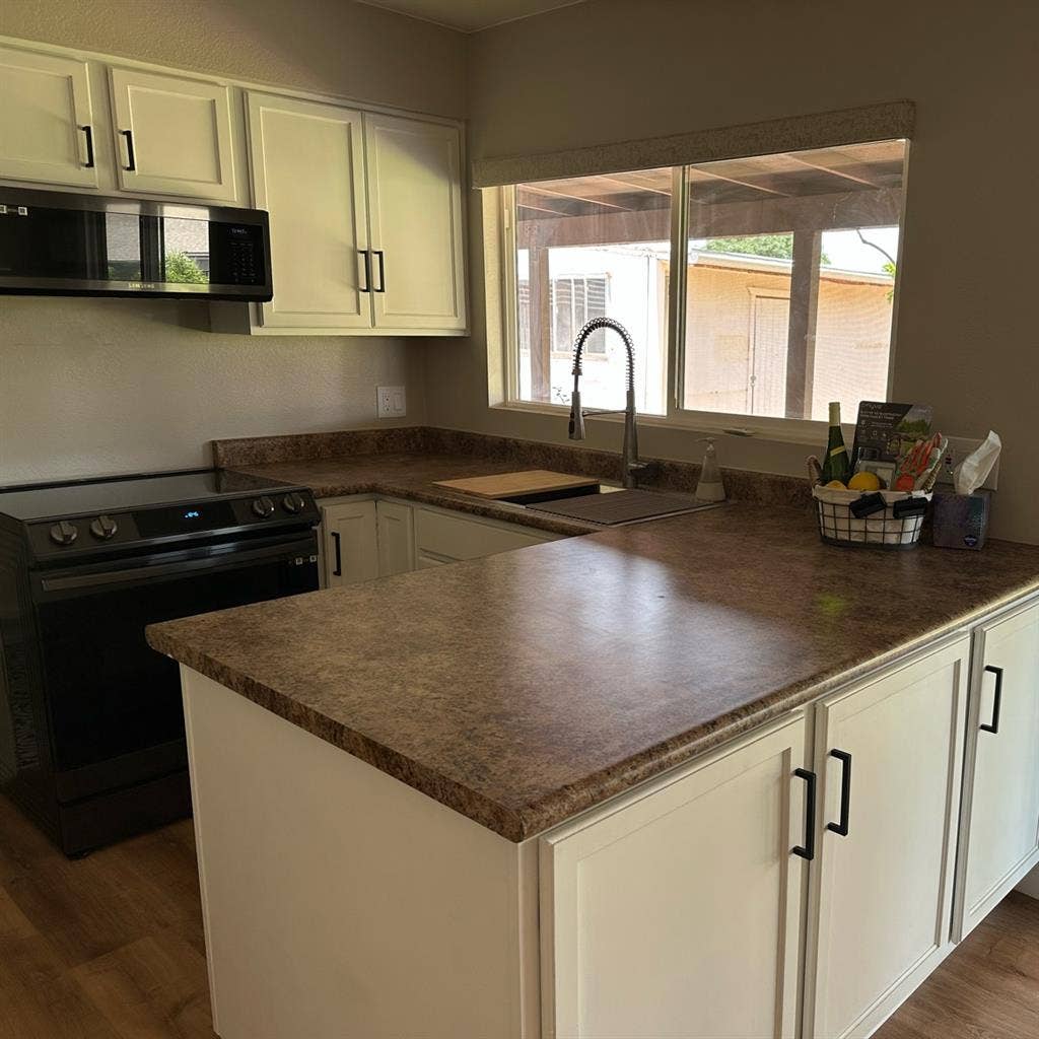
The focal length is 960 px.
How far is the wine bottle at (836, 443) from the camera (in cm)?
231.2
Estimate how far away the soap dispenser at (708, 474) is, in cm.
279.3
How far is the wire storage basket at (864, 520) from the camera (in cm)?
216.0
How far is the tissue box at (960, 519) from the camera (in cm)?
217.8
